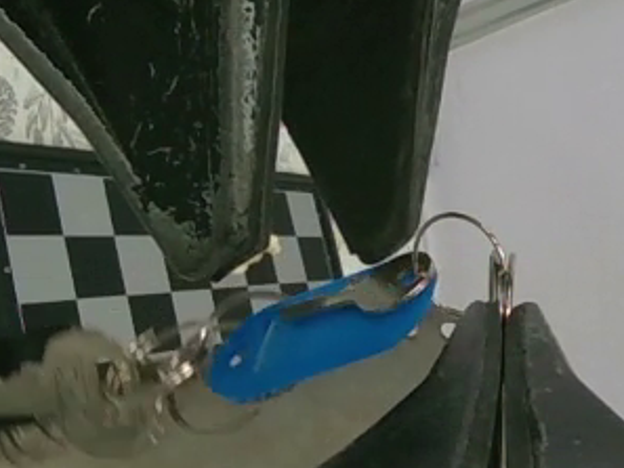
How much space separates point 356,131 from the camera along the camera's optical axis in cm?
17.0

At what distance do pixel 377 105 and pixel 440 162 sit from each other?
828 mm

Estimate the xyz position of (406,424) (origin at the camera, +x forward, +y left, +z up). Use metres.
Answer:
(0.092, -0.010, -0.019)

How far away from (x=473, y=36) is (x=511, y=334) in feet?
3.05

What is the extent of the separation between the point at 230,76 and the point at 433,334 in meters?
0.05

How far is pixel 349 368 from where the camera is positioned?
6.07 inches

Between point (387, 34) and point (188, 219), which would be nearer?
point (188, 219)

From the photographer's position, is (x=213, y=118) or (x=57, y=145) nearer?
(x=213, y=118)

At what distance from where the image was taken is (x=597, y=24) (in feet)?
2.98

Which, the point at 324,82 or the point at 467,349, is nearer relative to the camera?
the point at 467,349

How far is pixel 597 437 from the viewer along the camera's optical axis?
8.4cm

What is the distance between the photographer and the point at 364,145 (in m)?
0.17

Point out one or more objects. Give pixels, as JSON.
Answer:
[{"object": "keyring", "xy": [465, 223]}]

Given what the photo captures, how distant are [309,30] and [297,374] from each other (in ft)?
0.21

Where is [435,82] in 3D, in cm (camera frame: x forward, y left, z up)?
(16.4, -2.3, 2.8)

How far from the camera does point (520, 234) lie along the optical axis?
88.9 cm

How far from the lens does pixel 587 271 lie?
82.9 cm

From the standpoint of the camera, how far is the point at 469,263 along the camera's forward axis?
917 mm
